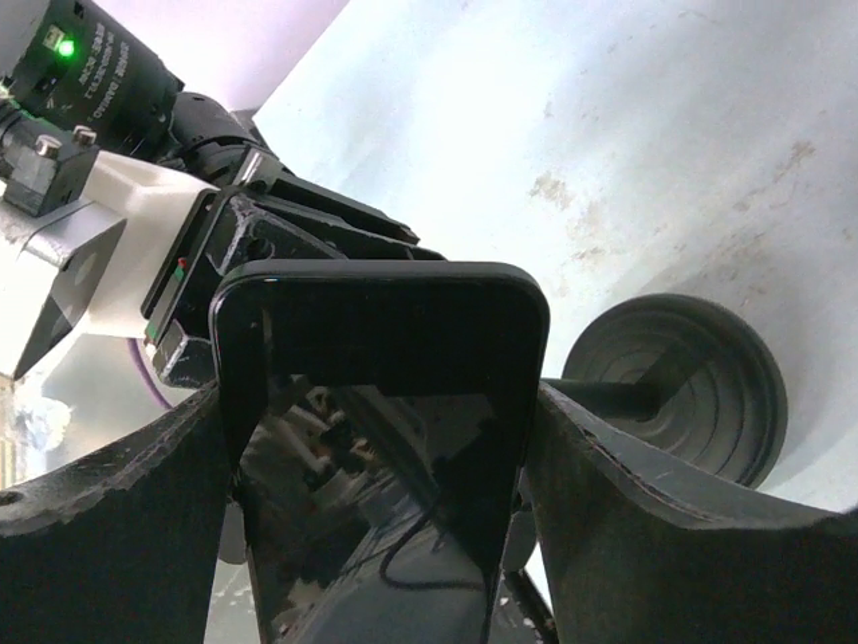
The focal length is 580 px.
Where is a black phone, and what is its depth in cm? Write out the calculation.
Pixel: (378, 354)
Endpoints: (229, 452), (523, 452)
Apparent size = 523 − 229 = 294 px
Real size ≈ 6.8 cm
Distance = focal length × real size / apparent size = 580 × 6.8 / 294 = 13.4 cm
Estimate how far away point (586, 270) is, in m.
0.369
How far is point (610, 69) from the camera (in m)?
0.408
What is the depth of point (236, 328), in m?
0.117
